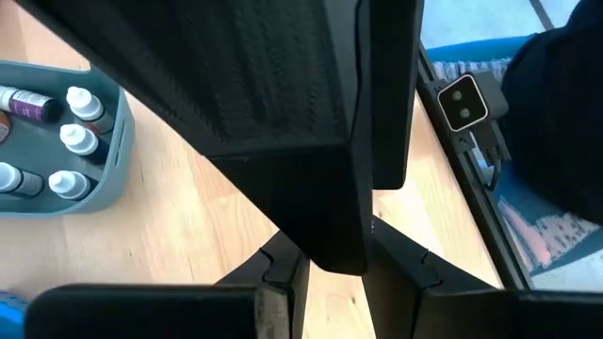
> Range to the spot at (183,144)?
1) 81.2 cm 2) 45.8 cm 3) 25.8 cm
3
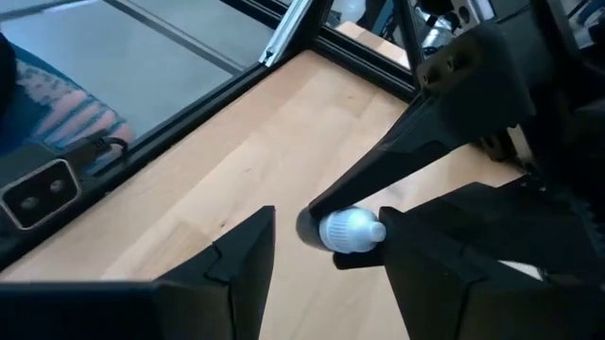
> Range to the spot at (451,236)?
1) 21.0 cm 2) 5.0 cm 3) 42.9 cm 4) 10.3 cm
4
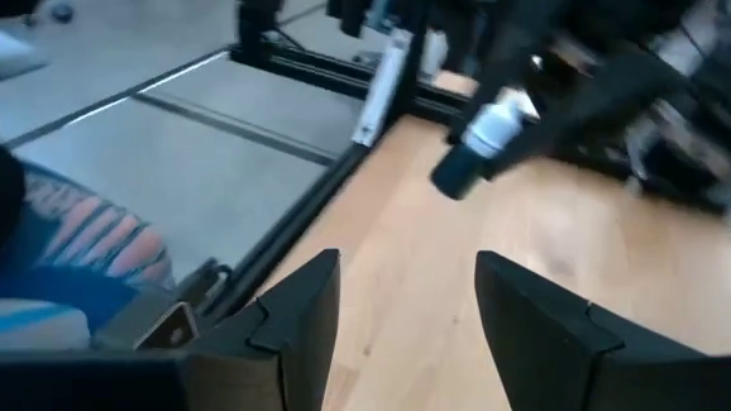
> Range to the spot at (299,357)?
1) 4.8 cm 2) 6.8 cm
2
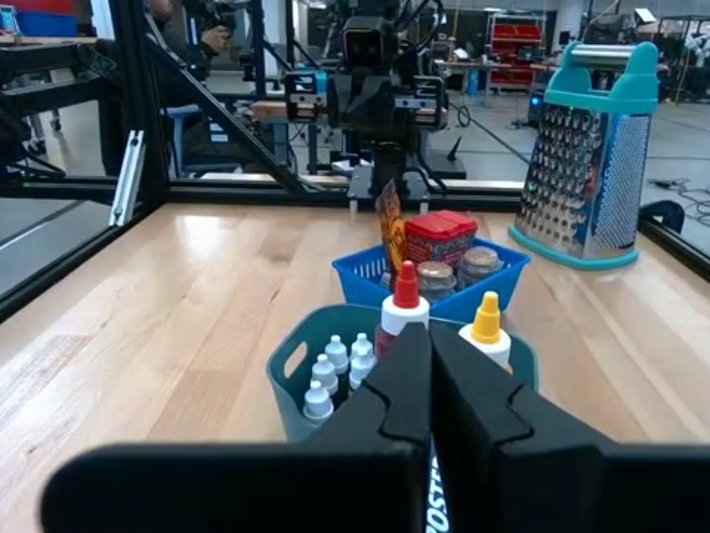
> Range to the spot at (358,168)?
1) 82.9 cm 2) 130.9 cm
1
